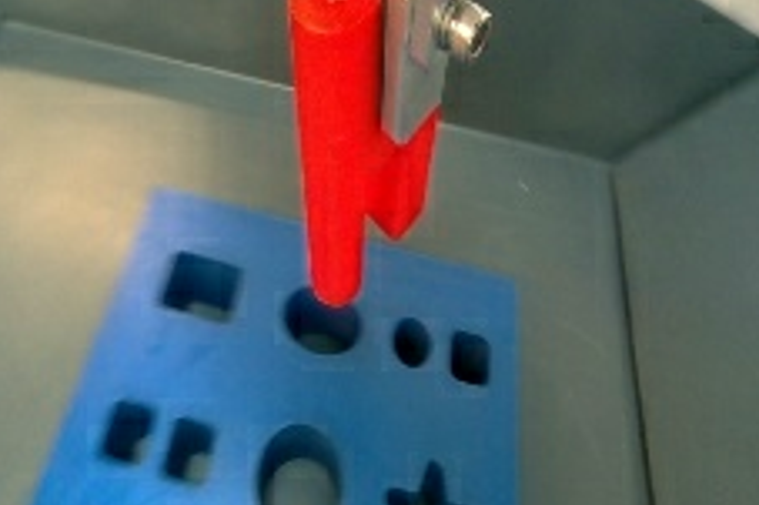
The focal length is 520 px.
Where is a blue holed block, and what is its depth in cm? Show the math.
Location: (232, 439)
Edge pixels: (75, 401), (516, 401)
Span in the image = 516 − 75 = 441 px
Physical span ≈ 23.2 cm
Depth = focal length × physical span / span in the image = 520 × 23.2 / 441 = 27.4 cm
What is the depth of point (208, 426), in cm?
26.6
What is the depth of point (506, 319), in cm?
30.4
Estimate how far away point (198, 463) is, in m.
0.288
